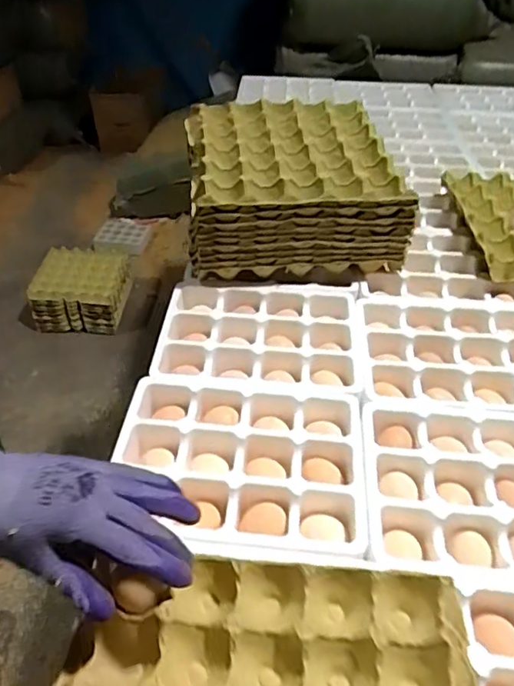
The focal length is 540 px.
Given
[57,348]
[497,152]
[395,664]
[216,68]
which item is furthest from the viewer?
[216,68]

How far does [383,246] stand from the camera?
72.1 cm

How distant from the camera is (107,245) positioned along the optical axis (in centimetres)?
228.4

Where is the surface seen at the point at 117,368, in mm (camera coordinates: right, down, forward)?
(-470, 86, 1803)

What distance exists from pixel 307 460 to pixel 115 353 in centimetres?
137.6

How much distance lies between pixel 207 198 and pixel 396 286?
0.992ft

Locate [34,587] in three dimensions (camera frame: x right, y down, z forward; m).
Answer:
(-0.541, 0.594, 1.298)

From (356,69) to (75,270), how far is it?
1.21 metres

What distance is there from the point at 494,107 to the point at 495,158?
1.015 feet

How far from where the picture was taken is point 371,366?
0.63m

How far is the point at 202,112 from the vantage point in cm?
82.0

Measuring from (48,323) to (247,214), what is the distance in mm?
1481

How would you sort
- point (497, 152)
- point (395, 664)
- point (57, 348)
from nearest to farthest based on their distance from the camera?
point (395, 664)
point (497, 152)
point (57, 348)

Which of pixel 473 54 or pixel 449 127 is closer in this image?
pixel 449 127

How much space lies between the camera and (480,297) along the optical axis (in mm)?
761

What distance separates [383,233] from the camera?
27.86 inches

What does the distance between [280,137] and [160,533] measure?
610 millimetres

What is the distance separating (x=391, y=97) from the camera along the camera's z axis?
1.35 m

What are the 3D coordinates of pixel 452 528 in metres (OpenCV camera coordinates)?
(0.185, 0.175, 0.506)

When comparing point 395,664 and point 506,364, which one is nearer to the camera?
point 395,664

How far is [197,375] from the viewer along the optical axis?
2.041ft

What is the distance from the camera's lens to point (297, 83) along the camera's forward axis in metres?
1.41
